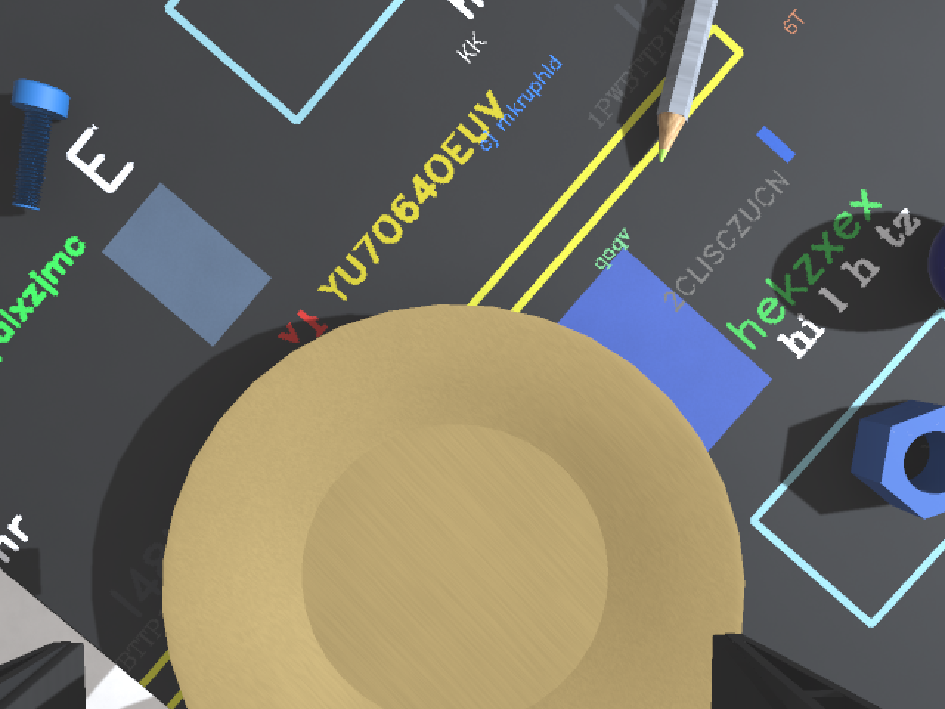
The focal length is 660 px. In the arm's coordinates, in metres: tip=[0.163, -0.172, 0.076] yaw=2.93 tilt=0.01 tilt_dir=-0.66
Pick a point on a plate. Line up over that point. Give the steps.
Plate: at (451, 529)
Where the gripper would land: (434, 501)
Gap right in the picture ≈ 0.005 m
Gap up in the picture ≈ -0.009 m
Picture right, in the arm's axes = (cos(yaw), sin(yaw)) = (cos(2.93), sin(2.93)) = (-0.978, 0.210)
Picture up, in the arm's axes = (-sin(yaw), cos(yaw)) = (-0.210, -0.978)
Move = gap right * picture right + gap up * picture up = 0.005 * (-0.978, 0.210) + (-0.009) * (-0.210, -0.978) = (-0.003, 0.010) m
New position = tip + move = (0.163, -0.172) + (-0.003, 0.010) = (0.160, -0.162) m
Distance to move = sqrt((-0.003)^2 + 0.010^2) = 0.010 m
Lined up already (within 0.02 m)? 0.010 < 0.02, so yes
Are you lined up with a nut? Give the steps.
Nut: at (888, 452)
Where the gripper would land: (434, 501)
Gap right in the picture ≈ 0.145 m
Gap up in the picture ≈ 0.020 m
Picture right, in the arm's axes = (cos(yaw), sin(yaw)) = (cos(2.93), sin(2.93)) = (-0.978, 0.210)
Picture up, in the arm's axes = (-sin(yaw), cos(yaw)) = (-0.210, -0.978)
Move = gap right * picture right + gap up * picture up = 0.145 * (-0.978, 0.210) + 0.020 * (-0.210, -0.978) = (-0.146, 0.011) m
New position = tip + move = (0.163, -0.172) + (-0.146, 0.011) = (0.017, -0.161) m
Distance to move = sqrt((-0.146)^2 + 0.011^2) = 0.146 m
Lined up (within 0.02 m)? 0.146 >= 0.02, so no
